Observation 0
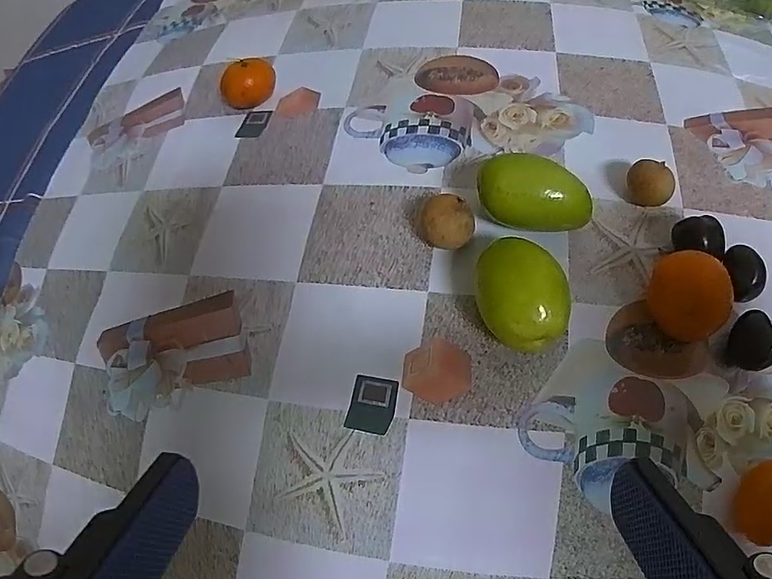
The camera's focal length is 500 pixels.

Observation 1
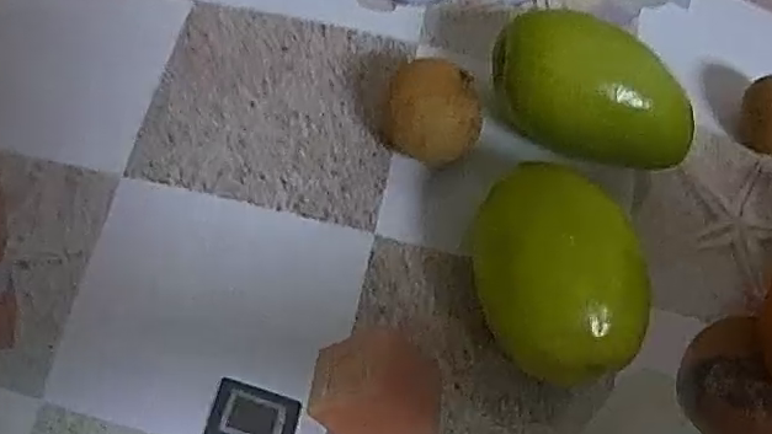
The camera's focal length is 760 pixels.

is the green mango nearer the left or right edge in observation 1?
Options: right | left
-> right
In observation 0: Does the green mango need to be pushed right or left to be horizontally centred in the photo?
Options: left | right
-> left
